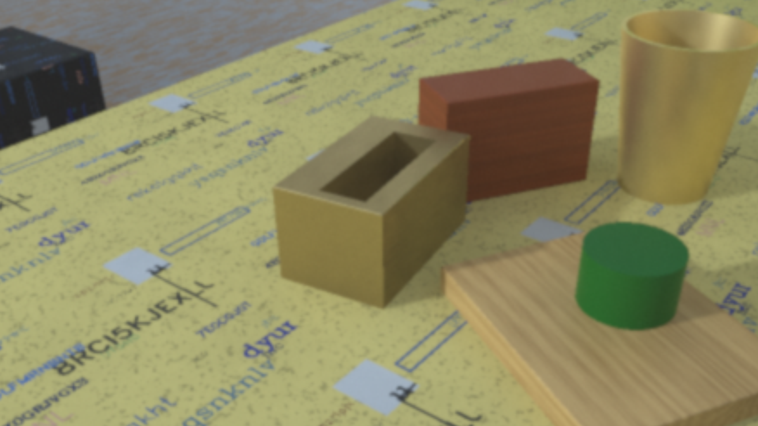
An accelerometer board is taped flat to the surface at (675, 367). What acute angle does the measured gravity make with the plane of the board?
90 deg
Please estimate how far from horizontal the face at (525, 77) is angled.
0 deg
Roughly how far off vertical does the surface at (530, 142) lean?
0 deg
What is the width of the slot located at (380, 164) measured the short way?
1 in
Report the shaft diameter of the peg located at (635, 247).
2 in
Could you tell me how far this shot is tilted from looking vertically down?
61 deg
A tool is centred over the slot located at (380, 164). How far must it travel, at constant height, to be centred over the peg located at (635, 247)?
6 in
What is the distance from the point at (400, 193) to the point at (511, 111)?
5 in
